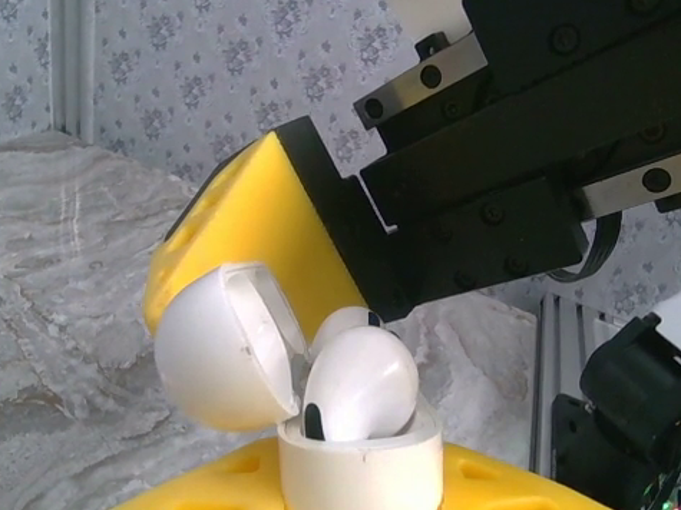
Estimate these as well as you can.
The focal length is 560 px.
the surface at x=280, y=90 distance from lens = 74.5 centimeters
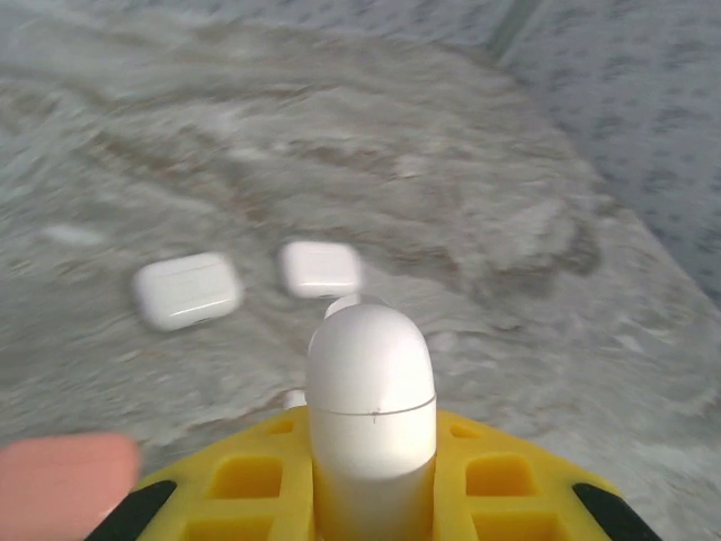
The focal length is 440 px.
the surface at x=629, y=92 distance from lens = 66.5 centimeters
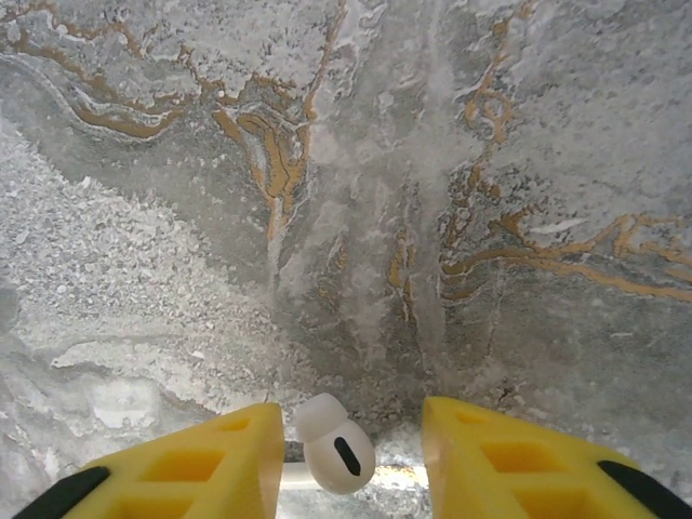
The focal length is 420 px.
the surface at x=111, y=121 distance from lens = 11.4 centimeters
